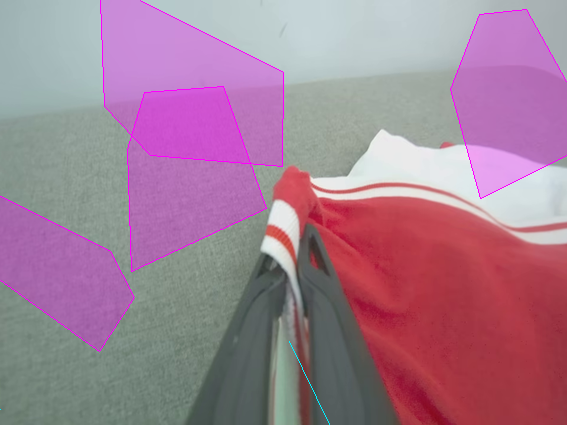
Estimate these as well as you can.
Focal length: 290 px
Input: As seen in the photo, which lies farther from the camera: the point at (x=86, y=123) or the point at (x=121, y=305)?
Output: point at (x=86, y=123)
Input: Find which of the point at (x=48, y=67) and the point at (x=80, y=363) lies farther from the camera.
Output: point at (x=48, y=67)
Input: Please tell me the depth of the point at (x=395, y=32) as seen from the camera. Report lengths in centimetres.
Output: 47.6
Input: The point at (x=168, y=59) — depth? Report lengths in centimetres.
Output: 38.1
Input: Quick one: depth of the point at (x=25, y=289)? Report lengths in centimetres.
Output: 14.1
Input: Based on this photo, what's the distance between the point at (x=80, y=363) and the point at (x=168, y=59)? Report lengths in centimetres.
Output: 38.0
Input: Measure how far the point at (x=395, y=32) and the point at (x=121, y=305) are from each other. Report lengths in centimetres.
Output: 55.5
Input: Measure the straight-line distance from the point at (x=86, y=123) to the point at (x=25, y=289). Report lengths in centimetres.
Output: 15.3
